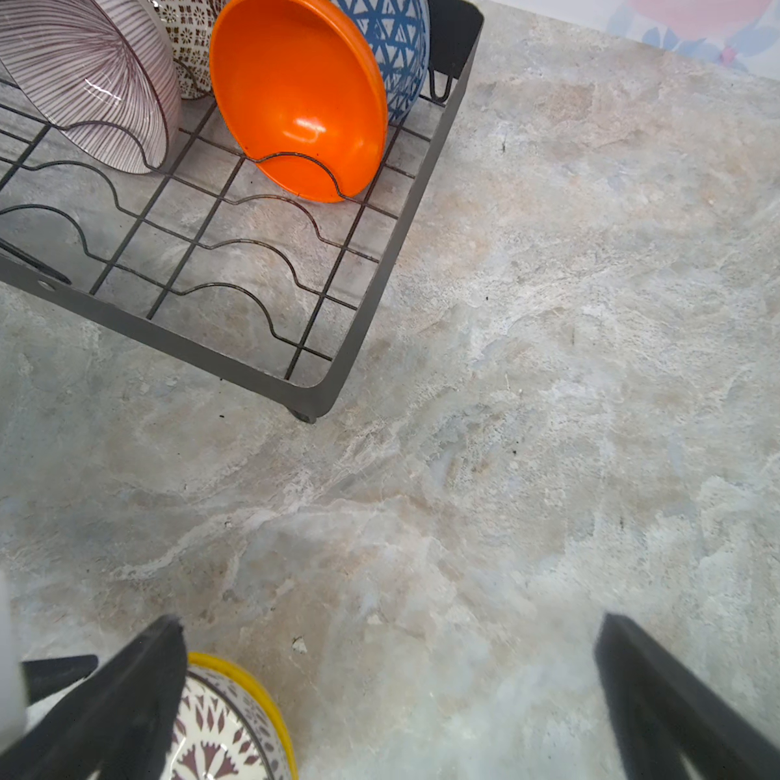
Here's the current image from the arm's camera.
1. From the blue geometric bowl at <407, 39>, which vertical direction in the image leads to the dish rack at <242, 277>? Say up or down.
down
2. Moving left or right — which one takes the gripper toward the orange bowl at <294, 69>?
left
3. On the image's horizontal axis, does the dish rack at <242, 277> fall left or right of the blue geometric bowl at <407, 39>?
left
